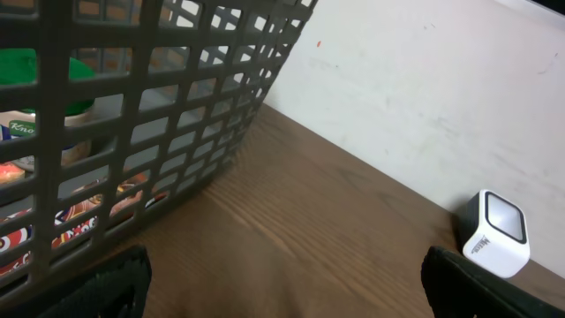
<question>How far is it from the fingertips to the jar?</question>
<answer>265 mm.</answer>
